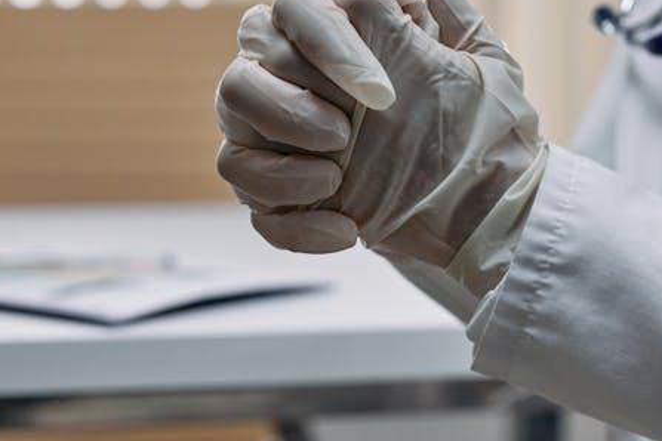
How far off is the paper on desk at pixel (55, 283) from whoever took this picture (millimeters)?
The paper on desk at pixel (55, 283) sits about 1315mm away.
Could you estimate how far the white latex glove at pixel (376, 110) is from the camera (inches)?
About 37.6in from the camera.
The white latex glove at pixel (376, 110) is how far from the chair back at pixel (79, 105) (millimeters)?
Just about 1190mm.
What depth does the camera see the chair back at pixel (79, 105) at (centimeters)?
I'd say 211.0cm.
